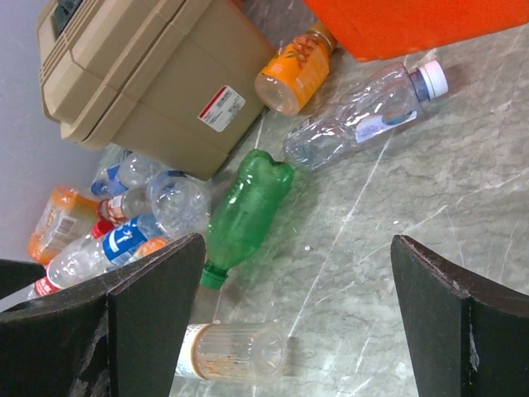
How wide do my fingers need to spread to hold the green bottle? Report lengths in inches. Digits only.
2.4
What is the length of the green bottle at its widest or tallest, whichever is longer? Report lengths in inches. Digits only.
6.2
